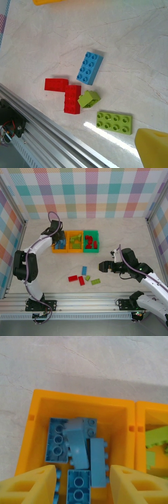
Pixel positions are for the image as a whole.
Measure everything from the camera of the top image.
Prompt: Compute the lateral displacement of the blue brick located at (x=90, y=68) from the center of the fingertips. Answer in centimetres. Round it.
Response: 5 centimetres to the right.

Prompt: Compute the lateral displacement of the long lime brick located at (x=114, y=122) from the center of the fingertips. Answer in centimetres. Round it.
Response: 9 centimetres to the right.

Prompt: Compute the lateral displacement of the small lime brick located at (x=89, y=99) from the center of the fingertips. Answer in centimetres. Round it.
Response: 5 centimetres to the right.

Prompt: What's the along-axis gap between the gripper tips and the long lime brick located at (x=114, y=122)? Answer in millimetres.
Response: The long lime brick located at (x=114, y=122): 122 millimetres.

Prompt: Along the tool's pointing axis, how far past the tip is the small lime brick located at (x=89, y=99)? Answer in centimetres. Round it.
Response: 15 centimetres along the approach axis.

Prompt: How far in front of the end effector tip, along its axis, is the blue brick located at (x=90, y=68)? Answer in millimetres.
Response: 197 millimetres ahead.

